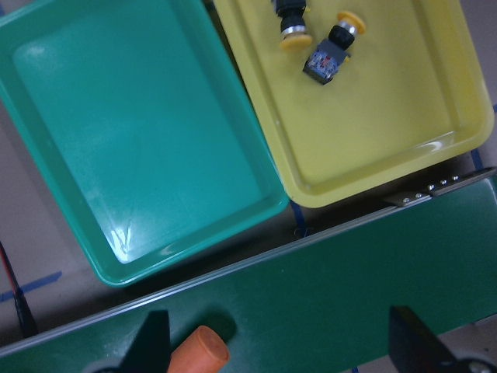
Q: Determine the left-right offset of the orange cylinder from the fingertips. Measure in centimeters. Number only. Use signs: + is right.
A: -6.1
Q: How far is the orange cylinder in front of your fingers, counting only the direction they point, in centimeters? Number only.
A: 19.4
